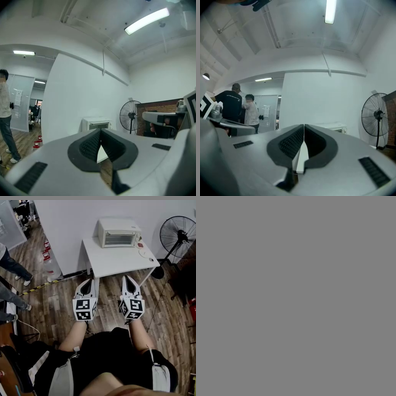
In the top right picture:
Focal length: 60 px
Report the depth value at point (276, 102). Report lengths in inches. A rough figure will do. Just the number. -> 124
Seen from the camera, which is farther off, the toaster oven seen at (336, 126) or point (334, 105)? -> point (334, 105)
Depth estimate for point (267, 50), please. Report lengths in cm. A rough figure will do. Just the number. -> 169
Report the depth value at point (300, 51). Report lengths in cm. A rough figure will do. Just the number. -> 137
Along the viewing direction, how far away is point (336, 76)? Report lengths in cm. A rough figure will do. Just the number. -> 106
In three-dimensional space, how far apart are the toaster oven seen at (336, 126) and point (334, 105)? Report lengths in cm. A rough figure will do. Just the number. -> 45
